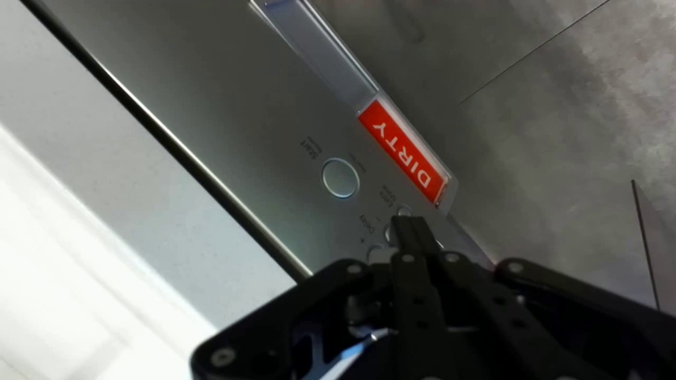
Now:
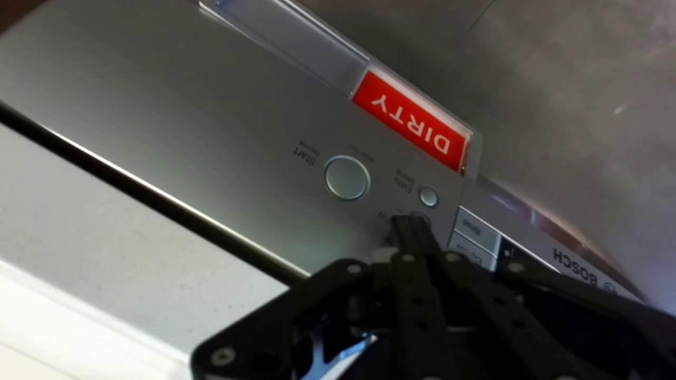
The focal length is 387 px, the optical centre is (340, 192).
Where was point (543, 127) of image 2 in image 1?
[505, 207]
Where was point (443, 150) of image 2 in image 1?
[424, 184]
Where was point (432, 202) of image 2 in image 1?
hidden
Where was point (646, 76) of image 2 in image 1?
[600, 185]
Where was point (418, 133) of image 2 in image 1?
[406, 163]
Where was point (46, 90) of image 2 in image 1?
[104, 26]
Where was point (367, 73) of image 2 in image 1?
[375, 101]
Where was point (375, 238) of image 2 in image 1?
[355, 237]
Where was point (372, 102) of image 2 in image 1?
[373, 125]
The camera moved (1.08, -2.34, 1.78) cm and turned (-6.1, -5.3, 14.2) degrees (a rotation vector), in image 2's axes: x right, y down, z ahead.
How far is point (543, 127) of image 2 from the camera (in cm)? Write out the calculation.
Same point in image 1: (505, 207)
Lens distortion: small
With the camera's turn undone = (505, 207) rotated by (6.1, 5.3, -14.2) degrees = (544, 118)
Disparity in y = 118 - 127 = -9 px, too small to triangulate
Depth ≈ 88.6 cm
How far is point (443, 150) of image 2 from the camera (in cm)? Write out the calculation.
Same point in image 1: (424, 184)
Lens distortion: small
With the camera's turn undone = (424, 184) rotated by (6.1, 5.3, -14.2) degrees = (453, 117)
Disparity in y = 117 - 150 = -33 px
Pixels from centre = 117 - 192 = -75 px
Depth = (focal length * move down - pixels from centre * move ahead) / disparity = (387 * (-2.34) - (-75) * 1.78) / (-33) = (-905.58 - (-133.5)) / (-33) = -772.08 / (-33) = 23.4 cm
